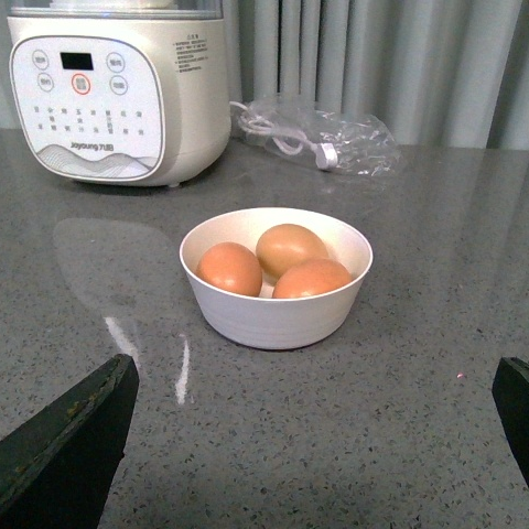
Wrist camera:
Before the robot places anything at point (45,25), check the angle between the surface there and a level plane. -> approximately 53°
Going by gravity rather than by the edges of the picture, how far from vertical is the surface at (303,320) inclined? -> approximately 15°
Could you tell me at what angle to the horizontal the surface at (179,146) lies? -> approximately 83°
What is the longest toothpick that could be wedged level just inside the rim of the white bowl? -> approximately 111 millimetres
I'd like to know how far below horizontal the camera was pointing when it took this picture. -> approximately 30°
